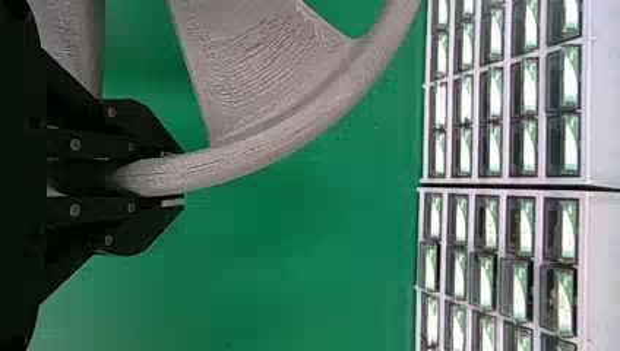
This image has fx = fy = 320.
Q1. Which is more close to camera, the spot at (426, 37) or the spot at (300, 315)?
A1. spot at (300, 315)

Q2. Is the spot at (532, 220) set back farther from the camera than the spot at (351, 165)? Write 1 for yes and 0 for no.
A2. 0

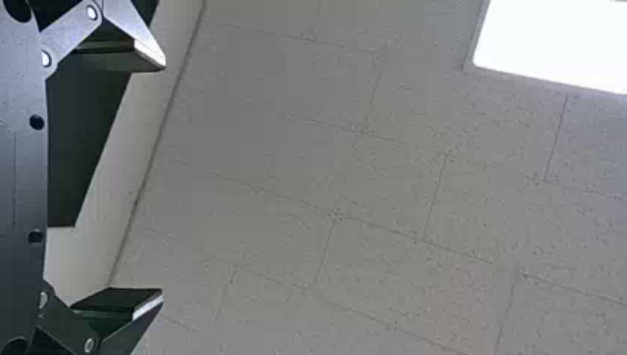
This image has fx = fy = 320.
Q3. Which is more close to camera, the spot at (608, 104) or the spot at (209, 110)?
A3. spot at (608, 104)

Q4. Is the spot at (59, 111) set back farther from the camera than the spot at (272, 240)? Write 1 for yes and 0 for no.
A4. 0

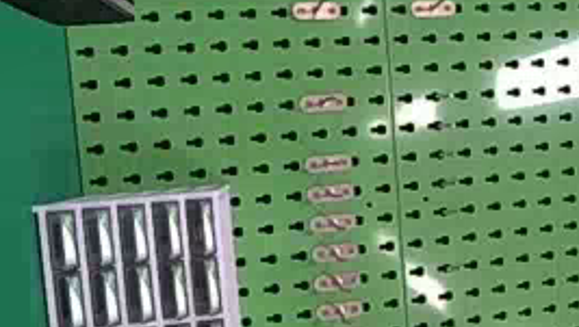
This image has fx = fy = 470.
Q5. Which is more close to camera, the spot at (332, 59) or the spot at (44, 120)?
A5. spot at (44, 120)

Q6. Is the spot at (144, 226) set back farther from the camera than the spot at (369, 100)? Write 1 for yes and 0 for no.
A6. 0

